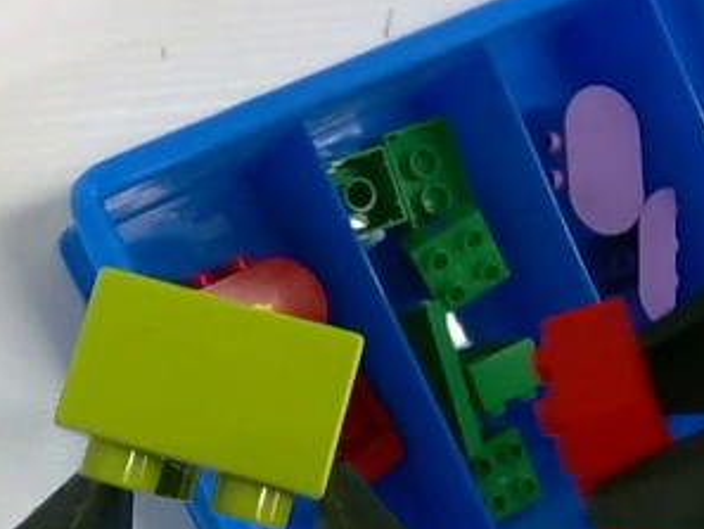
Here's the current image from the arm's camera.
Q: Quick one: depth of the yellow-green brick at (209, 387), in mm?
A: About 102 millimeters from the camera.
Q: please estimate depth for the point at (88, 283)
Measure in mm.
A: Depth: 328 millimeters.
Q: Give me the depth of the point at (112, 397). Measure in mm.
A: The camera is 102 millimeters from the point at (112, 397).
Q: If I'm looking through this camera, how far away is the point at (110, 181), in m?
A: The depth is 0.275 meters.
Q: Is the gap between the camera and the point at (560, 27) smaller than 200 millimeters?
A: No.
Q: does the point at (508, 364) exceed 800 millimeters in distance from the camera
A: No.
